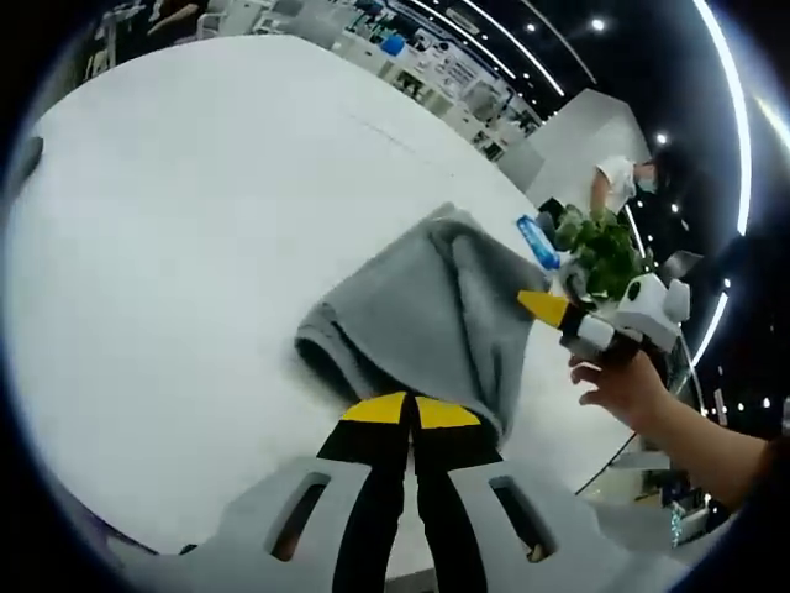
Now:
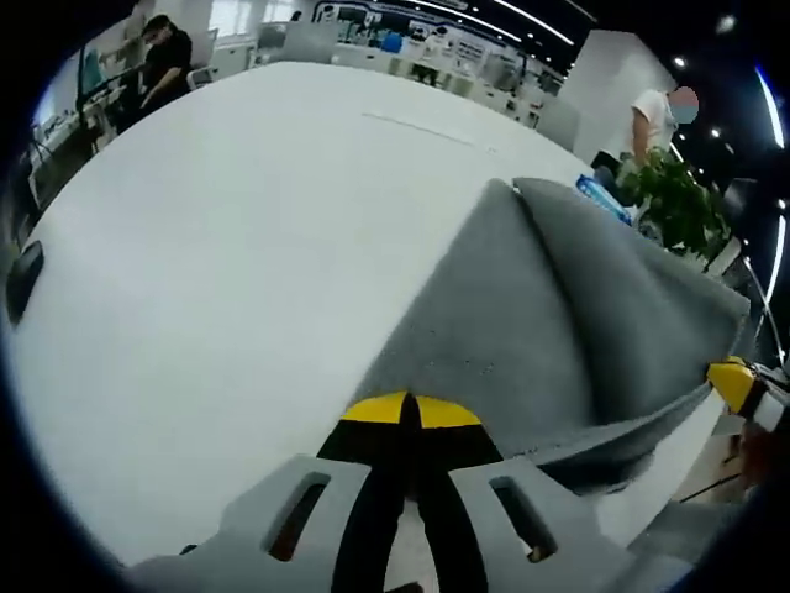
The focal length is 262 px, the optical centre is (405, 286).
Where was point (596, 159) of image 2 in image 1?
[545, 205]
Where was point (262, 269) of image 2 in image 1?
[258, 226]
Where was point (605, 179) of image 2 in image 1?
[545, 224]
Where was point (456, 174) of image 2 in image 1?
[414, 190]
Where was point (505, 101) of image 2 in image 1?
[477, 130]
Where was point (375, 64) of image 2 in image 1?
[370, 62]
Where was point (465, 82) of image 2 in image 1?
[445, 101]
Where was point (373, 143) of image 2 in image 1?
[355, 146]
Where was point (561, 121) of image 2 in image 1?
[523, 162]
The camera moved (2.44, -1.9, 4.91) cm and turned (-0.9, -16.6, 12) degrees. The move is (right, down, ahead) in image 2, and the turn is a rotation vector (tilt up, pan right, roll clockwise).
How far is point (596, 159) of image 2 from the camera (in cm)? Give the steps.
Match in image 1: (545, 205)
Lens distortion: too large to triangulate
Estimated depth ≈ 116.0 cm
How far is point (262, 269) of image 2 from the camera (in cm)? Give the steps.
Match in image 1: (258, 226)
Lens distortion: too large to triangulate
Estimated depth ≈ 14.2 cm
